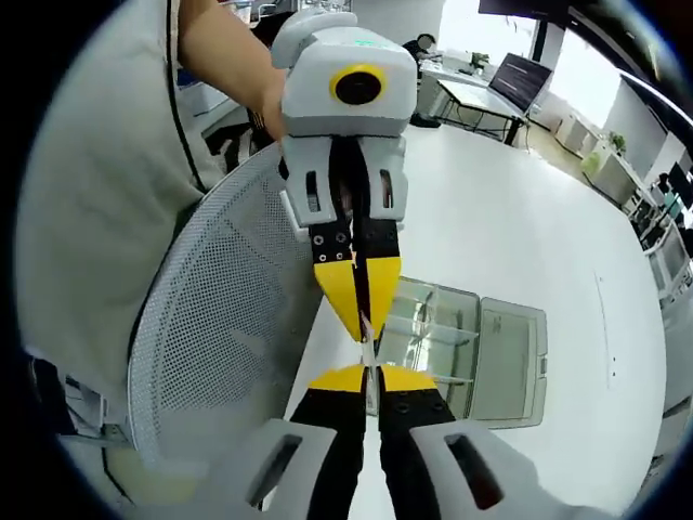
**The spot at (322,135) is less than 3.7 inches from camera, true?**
Nope.

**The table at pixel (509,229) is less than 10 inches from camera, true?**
Nope.

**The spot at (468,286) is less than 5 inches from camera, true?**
Nope.

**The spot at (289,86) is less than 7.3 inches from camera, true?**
Yep.

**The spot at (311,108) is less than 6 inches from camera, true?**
Yep.

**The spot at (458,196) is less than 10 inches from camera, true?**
Nope.

